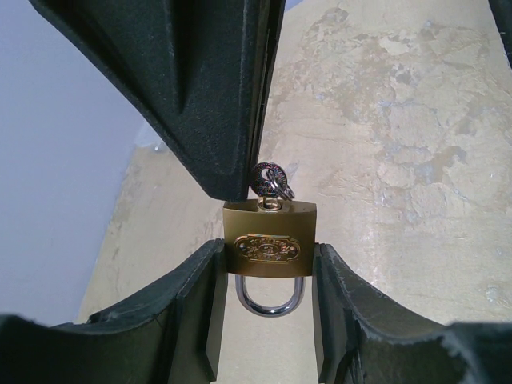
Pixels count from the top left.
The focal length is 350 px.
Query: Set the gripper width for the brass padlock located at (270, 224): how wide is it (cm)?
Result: Side to side, the width of the brass padlock located at (270, 224) is about 3.5 centimetres.
